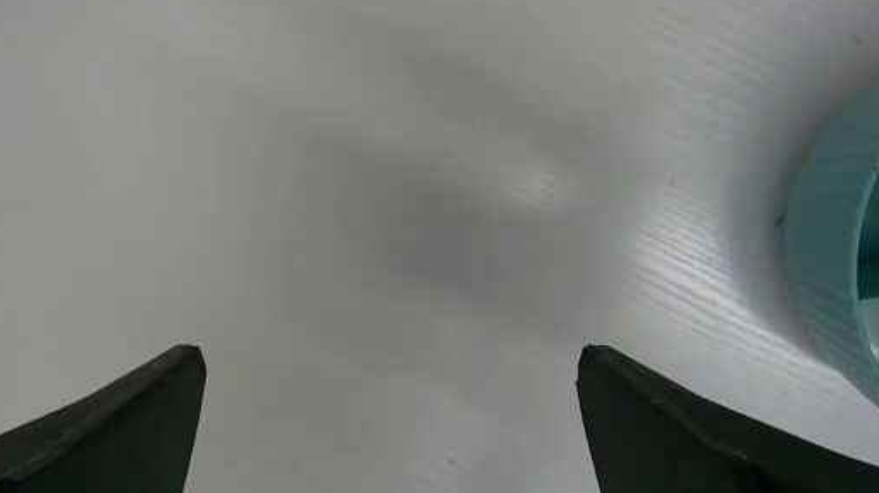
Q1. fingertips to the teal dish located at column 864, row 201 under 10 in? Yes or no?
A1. yes

